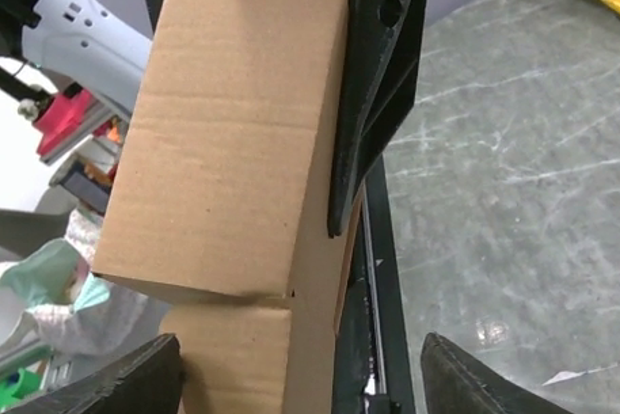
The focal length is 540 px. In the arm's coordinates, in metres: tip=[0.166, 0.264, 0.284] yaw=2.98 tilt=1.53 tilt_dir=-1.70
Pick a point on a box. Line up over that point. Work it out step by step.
Box: pixel (235, 135)
Going straight down, the gripper lands at: (300, 345)
Offset right in the image ≈ 0.002 m
Offset up in the image ≈ 0.052 m
Image right, in the arm's axes = (cos(yaw), sin(yaw)) = (cos(2.98), sin(2.98)) = (-0.987, 0.161)
Image up, in the arm's axes = (-sin(yaw), cos(yaw)) = (-0.161, -0.987)
Move = offset right × image right + offset up × image up = 0.002 × (-0.987, 0.161) + 0.052 × (-0.161, -0.987) = (-0.010, -0.051) m
Goal = tip + move = (0.166, 0.264) + (-0.010, -0.051) = (0.156, 0.213) m
Distance to move = √((-0.010)² + (-0.051)²) = 0.052 m
Lined up to begin with (within 0.02 m)? 0.052 ≥ 0.02, so no
